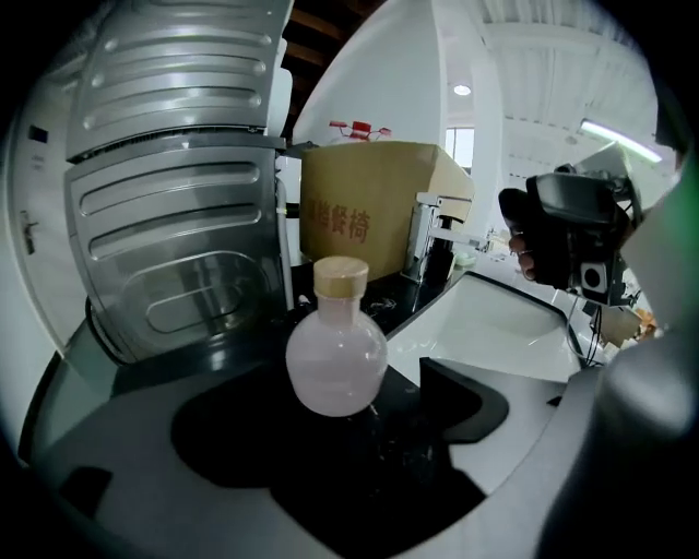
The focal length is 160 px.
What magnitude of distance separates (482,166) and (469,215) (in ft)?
1.528

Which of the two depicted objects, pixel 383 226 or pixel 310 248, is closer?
pixel 383 226

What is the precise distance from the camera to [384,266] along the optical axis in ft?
1.419

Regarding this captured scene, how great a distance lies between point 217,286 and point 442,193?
59.7cm

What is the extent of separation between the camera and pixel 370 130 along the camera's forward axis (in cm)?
42.7

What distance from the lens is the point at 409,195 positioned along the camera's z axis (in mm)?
334

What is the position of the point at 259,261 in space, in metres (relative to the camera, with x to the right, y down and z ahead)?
(-0.230, -0.050, 0.392)

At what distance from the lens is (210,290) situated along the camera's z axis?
1.072 feet

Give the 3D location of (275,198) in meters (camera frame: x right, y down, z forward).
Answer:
(-0.181, -0.205, 0.364)

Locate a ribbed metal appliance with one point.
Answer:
(175, 240)

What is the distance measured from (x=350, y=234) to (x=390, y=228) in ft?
0.460

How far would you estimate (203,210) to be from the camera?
261mm

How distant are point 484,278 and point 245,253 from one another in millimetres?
644

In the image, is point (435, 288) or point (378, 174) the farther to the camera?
point (378, 174)

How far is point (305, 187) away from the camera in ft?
1.969

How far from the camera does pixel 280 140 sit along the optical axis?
0.301m

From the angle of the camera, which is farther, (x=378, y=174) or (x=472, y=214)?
(x=472, y=214)

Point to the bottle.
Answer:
(335,351)

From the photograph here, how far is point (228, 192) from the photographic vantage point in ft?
0.928
